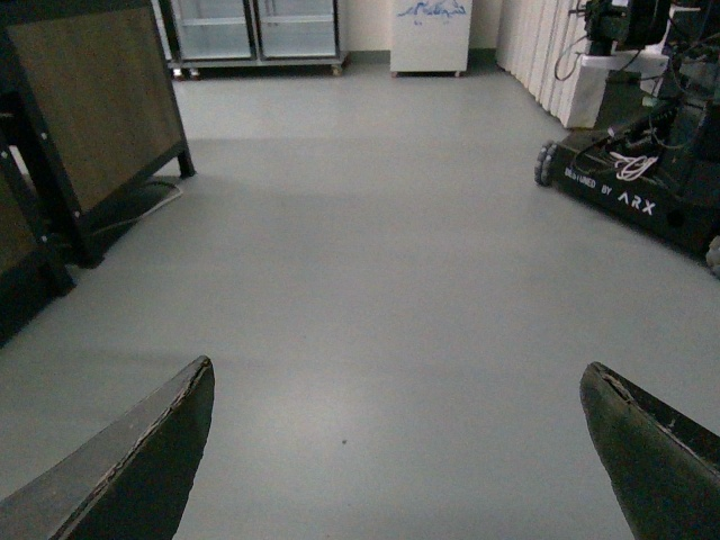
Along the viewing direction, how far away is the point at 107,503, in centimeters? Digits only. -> 6.4
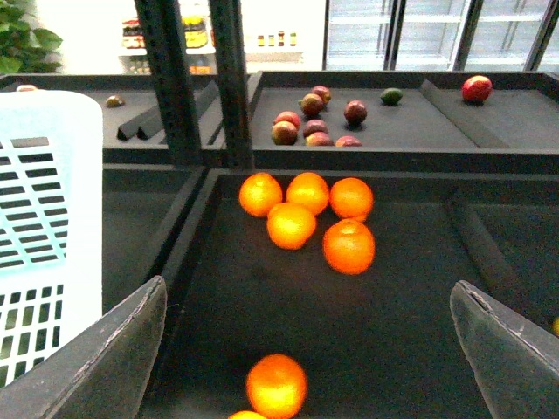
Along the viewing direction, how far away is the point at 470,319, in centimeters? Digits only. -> 9.0
